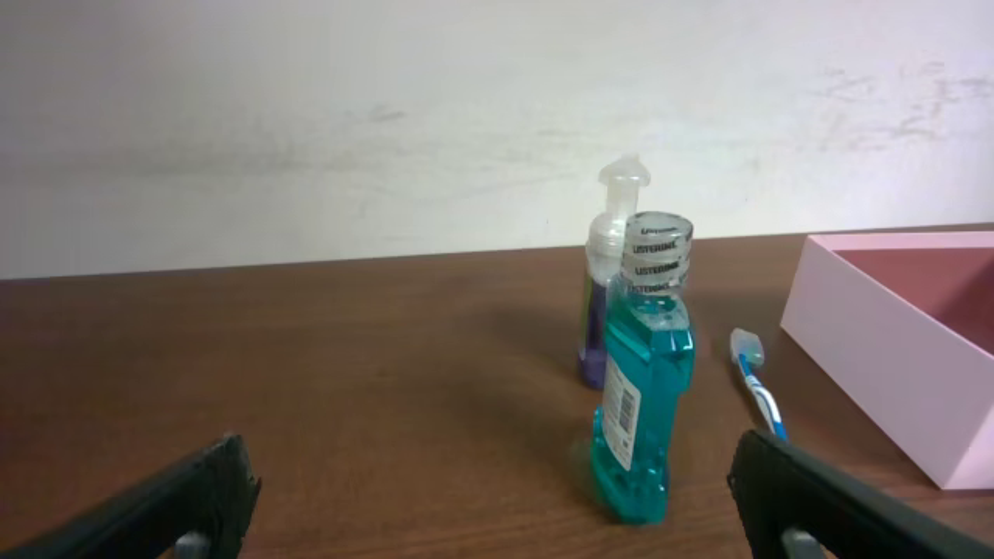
### Find the depth of the mouthwash bottle at pixel (649, 333). Answer in inches. Leave out the unit.
9.6

### Could you tell me the width of the mouthwash bottle at pixel (649, 333), in inches? Leave out the unit.
1.8

